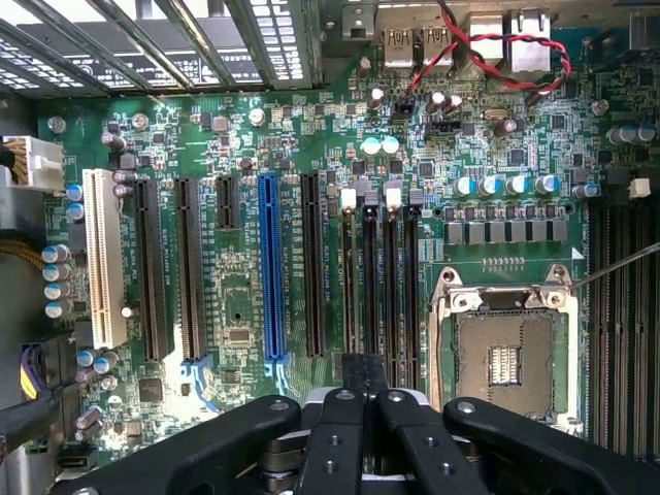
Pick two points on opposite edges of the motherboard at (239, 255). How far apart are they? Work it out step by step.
Real size: about 27.3 cm
Endpoints: (47, 267), (588, 234)
Apparent size = sqrt((588 - 47)^2 + (267 - 234)^2) = 542 px
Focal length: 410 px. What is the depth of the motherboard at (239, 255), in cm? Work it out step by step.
Distance = focal length * real size / apparent size = 410 * 27.3 / 542 = 20.7 cm
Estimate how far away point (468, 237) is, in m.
0.202
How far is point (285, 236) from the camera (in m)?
0.206
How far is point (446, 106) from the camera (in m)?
0.196
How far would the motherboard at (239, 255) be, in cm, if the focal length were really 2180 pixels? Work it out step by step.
Distance = focal length * real size / apparent size = 2180 * 27.3 / 542 = 109.8 cm
